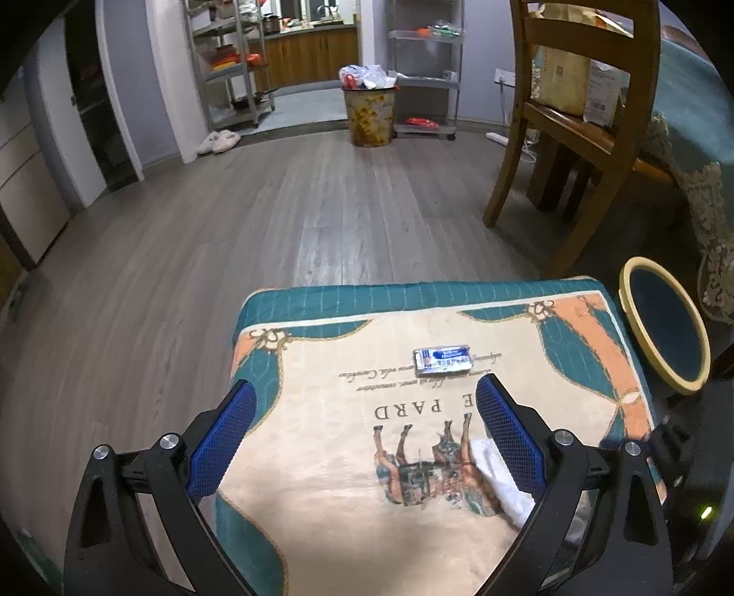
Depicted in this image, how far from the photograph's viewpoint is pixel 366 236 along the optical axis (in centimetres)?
74.8

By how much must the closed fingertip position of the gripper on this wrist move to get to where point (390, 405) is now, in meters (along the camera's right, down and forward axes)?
(0.020, 0.061, 0.118)

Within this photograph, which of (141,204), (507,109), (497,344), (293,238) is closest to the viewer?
(497,344)

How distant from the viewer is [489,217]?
0.751m

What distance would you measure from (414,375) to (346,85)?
4.022 feet

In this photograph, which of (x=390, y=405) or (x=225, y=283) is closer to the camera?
(x=390, y=405)

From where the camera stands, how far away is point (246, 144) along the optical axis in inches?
53.34

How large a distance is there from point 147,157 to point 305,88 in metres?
1.983

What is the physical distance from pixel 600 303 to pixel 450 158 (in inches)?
39.32

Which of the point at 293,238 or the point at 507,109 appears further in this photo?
the point at 507,109

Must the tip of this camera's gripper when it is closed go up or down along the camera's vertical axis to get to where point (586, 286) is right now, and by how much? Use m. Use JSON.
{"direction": "up", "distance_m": 0.058}

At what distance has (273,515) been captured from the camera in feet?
0.595

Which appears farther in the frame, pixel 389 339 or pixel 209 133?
pixel 209 133

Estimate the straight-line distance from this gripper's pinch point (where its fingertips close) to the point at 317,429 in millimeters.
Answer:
139

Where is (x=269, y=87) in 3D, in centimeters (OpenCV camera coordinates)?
(-109.3, -237.6, 229.8)

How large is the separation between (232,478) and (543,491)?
251 mm

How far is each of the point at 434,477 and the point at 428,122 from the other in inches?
57.97

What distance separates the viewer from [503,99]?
1199mm

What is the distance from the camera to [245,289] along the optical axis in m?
0.646

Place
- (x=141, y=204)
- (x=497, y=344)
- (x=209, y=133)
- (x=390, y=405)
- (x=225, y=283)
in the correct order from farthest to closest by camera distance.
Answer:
1. (x=209, y=133)
2. (x=141, y=204)
3. (x=225, y=283)
4. (x=497, y=344)
5. (x=390, y=405)

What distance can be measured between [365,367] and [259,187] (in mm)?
959

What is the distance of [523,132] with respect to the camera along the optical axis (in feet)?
1.738

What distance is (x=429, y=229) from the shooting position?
761 millimetres

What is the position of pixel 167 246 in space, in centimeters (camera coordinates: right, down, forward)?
(-70.5, -19.6, 79.0)

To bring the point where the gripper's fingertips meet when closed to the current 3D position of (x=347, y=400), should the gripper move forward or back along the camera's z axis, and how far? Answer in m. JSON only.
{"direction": "forward", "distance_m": 0.122}

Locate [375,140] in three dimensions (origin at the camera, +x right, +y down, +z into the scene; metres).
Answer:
(0.029, -0.729, 1.125)

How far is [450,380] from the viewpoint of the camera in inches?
10.31
